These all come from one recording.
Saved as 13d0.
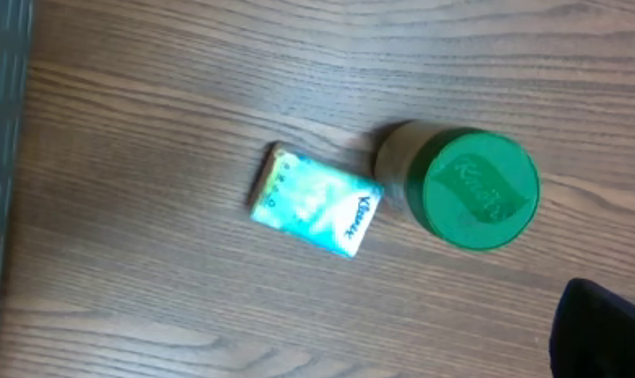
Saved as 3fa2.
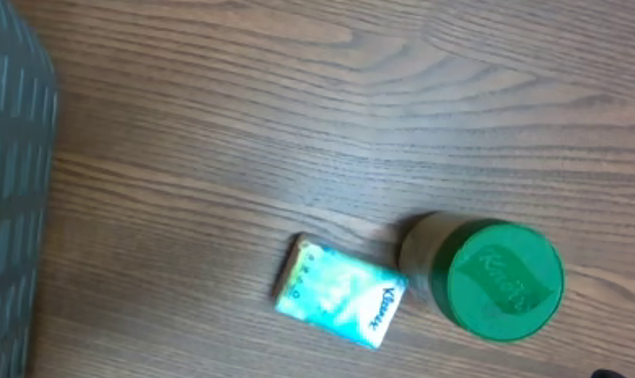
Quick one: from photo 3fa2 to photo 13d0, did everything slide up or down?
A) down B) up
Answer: B)
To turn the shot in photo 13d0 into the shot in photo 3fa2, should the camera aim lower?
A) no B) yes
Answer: A)
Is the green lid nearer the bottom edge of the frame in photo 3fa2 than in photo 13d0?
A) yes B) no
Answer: A)
